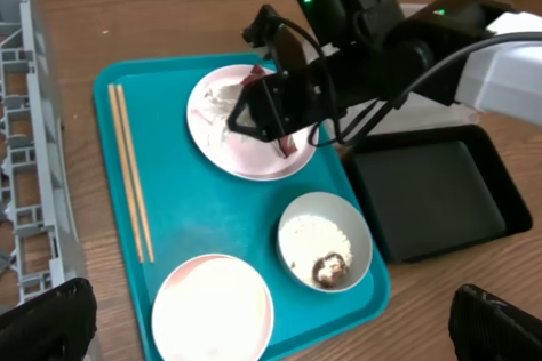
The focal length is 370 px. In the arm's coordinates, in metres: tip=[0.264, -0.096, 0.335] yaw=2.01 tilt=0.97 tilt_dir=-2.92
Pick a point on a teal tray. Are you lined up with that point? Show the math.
Teal tray: at (213, 210)
Going straight down, the gripper lands at: (176, 342)
Offset right in the image ≈ 0.029 m
Offset up in the image ≈ 0.150 m
Image right, in the arm's axes = (cos(yaw), sin(yaw)) = (cos(2.01), sin(2.01)) = (-0.425, 0.905)
Image up, in the arm's axes = (-sin(yaw), cos(yaw)) = (-0.905, -0.425)
Move = offset right × image right + offset up × image up = 0.029 × (-0.425, 0.905) + 0.150 × (-0.905, -0.425) = (-0.148, -0.038) m
Goal = tip + move = (0.264, -0.096) + (-0.148, -0.038) = (0.116, -0.134) m
Length of the move = √((-0.148)² + (-0.038)²) = 0.153 m
Lined up (within 0.02 m)? 0.153 ≥ 0.02, so no
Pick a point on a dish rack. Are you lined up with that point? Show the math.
Dish rack: at (13, 218)
Going straight down, the gripper lands at: (176, 342)
Offset right in the image ≈ -0.177 m
Offset up in the image ≈ 0.111 m
Image right, in the arm's axes = (cos(yaw), sin(yaw)) = (cos(2.01), sin(2.01)) = (-0.425, 0.905)
Image up, in the arm's axes = (-sin(yaw), cos(yaw)) = (-0.905, -0.425)
Move = offset right × image right + offset up × image up = -0.177 × (-0.425, 0.905) + 0.111 × (-0.905, -0.425) = (-0.025, -0.207) m
Goal = tip + move = (0.264, -0.096) + (-0.025, -0.207) = (0.239, -0.303) m
Length of the move = √((-0.025)² + (-0.207)²) = 0.209 m
Lined up (within 0.02 m)? 0.209 ≥ 0.02, so no
